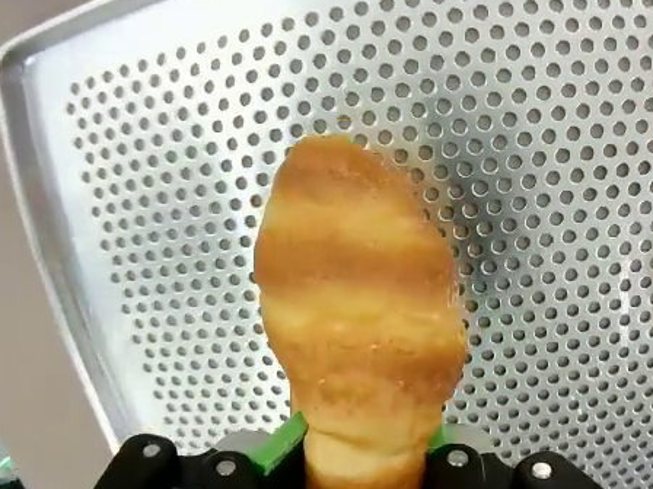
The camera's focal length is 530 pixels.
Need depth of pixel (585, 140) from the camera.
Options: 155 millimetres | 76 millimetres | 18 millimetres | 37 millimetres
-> 155 millimetres
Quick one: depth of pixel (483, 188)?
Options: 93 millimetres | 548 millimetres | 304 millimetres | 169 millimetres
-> 169 millimetres
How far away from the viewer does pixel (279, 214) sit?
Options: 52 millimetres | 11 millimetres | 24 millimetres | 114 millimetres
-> 114 millimetres
